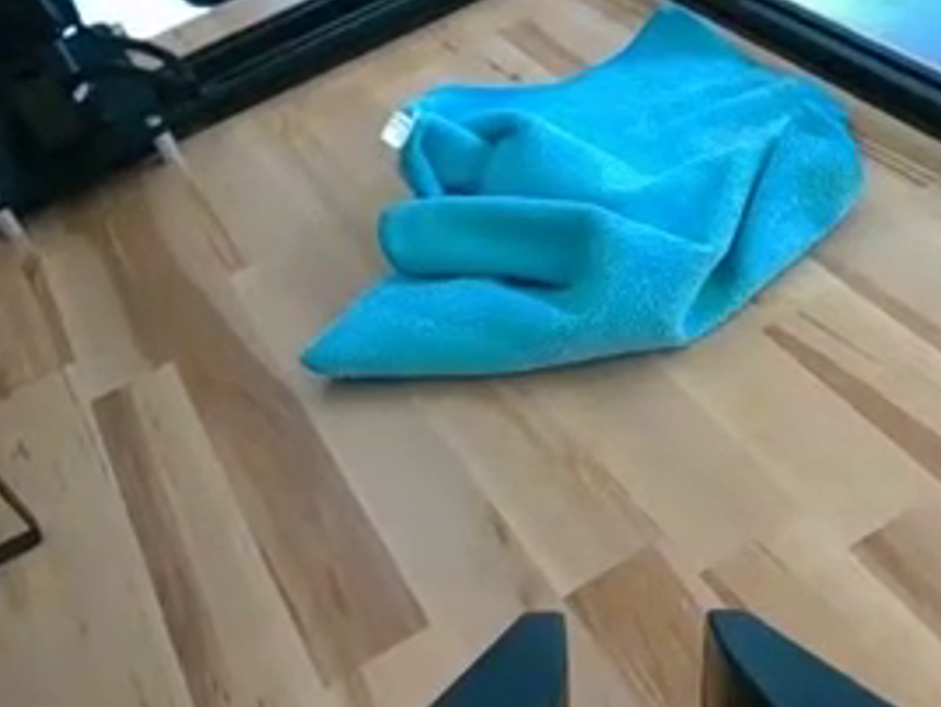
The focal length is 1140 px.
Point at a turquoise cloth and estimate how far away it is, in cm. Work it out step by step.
Position in the image: (631, 187)
Edges: (389, 277), (841, 119)
Size in pixels = sqrt((841 - 389)^2 + (277 - 119)^2) = 479 px
Real size ≈ 21.9 cm
Depth = focal length * real size / size in pixels = 1140 * 21.9 / 479 = 52.1 cm
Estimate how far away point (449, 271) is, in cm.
52.3
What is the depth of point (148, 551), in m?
0.47
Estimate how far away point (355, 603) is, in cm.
42.6
